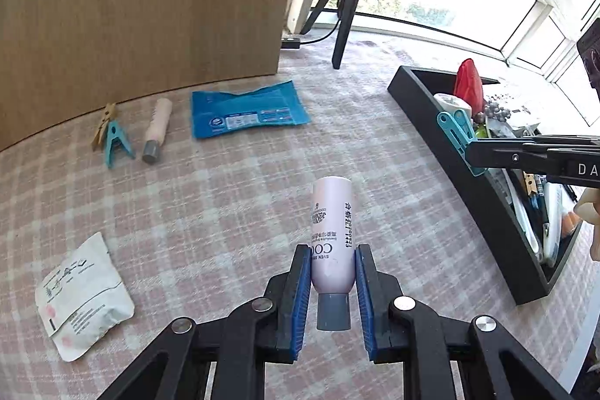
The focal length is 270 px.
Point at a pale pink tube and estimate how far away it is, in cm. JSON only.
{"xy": [333, 231], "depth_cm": 11.3}
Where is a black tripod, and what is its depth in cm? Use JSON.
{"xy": [345, 5], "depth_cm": 30.8}
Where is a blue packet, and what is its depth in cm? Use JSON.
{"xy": [247, 109], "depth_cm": 26.6}
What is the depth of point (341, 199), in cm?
12.2
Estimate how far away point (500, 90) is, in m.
0.435
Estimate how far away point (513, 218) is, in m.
0.248
